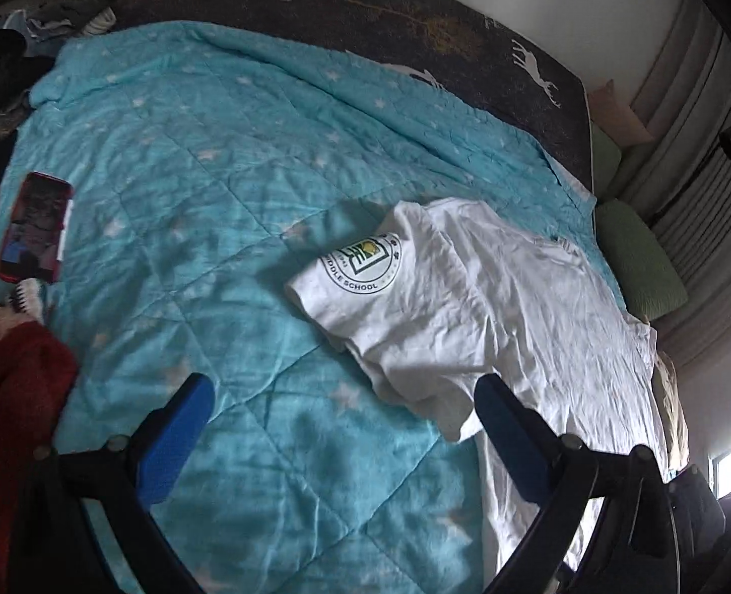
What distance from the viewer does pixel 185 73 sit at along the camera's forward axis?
425 millimetres

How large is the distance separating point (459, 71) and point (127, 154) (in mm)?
837

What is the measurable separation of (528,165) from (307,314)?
2.620 ft

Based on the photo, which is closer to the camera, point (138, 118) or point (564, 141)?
point (138, 118)

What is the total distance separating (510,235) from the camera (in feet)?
1.185

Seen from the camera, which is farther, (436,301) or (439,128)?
(439,128)

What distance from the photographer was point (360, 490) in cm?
14.5

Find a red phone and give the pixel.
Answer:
(34, 229)

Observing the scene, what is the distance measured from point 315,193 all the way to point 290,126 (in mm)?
304

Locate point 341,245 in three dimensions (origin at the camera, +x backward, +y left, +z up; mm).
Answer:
(-249, 19, 42)

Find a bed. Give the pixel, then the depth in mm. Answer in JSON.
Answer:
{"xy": [256, 174], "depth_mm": 271}

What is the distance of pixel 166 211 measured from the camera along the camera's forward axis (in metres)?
0.230

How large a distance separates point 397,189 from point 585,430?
32.7cm

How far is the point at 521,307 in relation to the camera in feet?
0.899

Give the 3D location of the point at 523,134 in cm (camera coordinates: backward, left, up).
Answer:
(-71.6, -46.1, 45.9)

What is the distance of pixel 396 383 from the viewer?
179 millimetres

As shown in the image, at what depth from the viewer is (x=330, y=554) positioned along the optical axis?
0.390 ft

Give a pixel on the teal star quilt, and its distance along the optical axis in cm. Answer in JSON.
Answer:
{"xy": [195, 184], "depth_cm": 25.2}

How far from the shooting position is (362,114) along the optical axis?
526mm

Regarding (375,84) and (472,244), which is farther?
(375,84)
